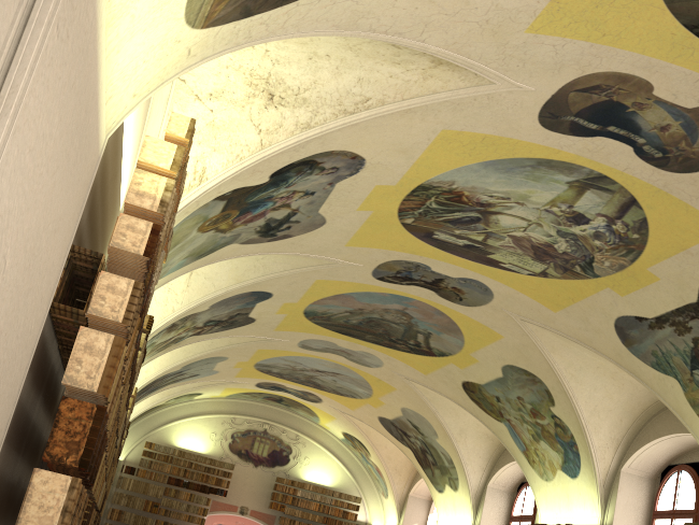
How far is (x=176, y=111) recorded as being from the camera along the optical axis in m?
11.4

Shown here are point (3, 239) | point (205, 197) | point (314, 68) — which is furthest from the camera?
point (205, 197)

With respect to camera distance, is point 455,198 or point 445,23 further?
point 455,198

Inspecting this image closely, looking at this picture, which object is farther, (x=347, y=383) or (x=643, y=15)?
(x=347, y=383)

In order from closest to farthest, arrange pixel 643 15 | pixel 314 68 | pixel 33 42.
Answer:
pixel 33 42, pixel 643 15, pixel 314 68

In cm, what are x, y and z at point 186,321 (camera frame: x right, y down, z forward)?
(-347, 125, 2037)

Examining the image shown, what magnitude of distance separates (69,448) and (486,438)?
21.7 m

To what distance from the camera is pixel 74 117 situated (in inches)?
218

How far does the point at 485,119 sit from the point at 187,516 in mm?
26278

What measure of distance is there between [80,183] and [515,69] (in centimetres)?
575

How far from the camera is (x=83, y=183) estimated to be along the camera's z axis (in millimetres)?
6732

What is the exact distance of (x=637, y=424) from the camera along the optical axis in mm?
20447

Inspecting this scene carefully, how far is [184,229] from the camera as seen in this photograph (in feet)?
42.4

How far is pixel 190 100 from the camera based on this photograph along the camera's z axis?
11274 millimetres

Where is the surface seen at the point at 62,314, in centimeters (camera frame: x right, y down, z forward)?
(-227, 42, 763)

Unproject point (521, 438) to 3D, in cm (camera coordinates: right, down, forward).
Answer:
(430, 441, 2362)

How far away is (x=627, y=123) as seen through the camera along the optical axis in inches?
457

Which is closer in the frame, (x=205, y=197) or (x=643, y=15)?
(x=643, y=15)

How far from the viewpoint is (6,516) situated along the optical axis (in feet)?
30.0

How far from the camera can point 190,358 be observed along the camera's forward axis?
86.5 feet

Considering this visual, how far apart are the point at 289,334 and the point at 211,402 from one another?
12834 millimetres

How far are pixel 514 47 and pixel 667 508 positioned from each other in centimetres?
1346

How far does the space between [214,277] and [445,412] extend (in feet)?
35.2
